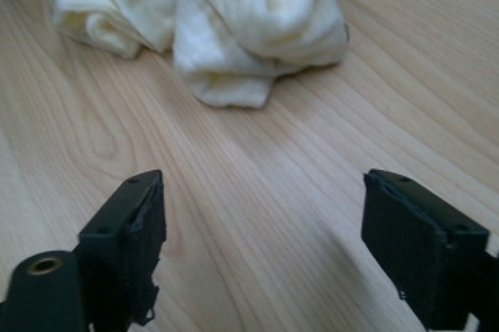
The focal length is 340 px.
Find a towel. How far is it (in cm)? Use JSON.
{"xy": [254, 30], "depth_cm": 11.8}
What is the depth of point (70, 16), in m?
0.15
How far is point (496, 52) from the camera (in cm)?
15.5
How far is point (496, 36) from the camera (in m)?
0.16
